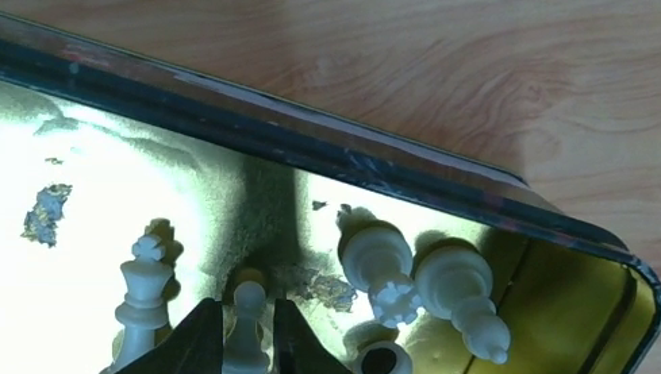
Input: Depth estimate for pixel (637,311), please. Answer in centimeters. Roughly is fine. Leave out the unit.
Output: 11
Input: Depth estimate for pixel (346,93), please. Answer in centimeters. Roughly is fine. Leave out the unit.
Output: 15
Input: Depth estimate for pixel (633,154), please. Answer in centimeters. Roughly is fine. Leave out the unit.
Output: 16
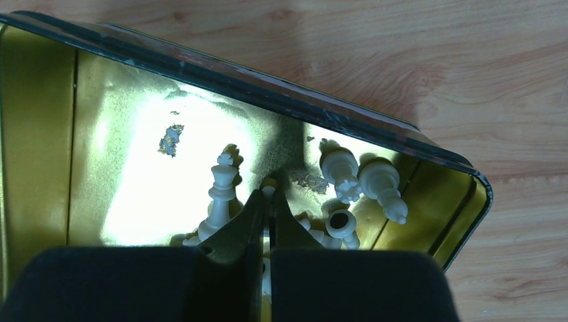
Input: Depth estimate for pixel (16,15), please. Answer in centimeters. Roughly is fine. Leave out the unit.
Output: 8
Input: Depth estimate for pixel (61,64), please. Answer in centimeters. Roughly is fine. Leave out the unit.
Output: 12
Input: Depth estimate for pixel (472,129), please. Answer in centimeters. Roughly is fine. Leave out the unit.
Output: 14
